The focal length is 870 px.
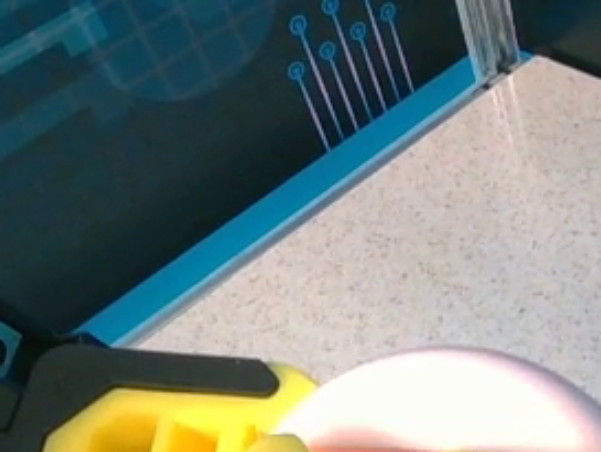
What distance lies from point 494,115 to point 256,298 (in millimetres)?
283

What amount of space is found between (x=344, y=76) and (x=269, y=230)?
0.549 ft

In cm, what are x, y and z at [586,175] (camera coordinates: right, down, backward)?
(23.9, -4.2, -70.2)

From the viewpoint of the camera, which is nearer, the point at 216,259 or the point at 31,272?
the point at 31,272

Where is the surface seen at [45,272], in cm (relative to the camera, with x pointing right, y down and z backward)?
(-21.3, 3.8, -74.9)

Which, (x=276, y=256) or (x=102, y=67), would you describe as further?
(x=276, y=256)

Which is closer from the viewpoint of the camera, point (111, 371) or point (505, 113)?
point (111, 371)

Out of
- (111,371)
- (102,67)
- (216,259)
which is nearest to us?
(111,371)

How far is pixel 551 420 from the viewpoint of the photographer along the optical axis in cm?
9.3

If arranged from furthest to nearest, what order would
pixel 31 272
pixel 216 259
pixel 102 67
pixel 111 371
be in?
pixel 216 259 > pixel 31 272 > pixel 102 67 > pixel 111 371

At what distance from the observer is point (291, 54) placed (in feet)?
2.578

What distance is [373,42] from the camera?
0.830 meters

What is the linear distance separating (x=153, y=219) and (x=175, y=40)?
163 millimetres

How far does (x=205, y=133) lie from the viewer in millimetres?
774

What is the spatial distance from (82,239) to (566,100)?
451 mm

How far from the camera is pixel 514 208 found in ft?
2.303

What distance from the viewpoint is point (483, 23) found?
865 millimetres

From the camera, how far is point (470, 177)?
747mm

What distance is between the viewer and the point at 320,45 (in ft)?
2.619

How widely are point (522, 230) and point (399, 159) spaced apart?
159mm

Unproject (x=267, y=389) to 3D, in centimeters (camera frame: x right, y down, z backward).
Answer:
(-0.5, 2.4, -12.8)

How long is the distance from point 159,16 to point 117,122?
94mm

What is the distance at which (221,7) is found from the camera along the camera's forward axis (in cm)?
72.9
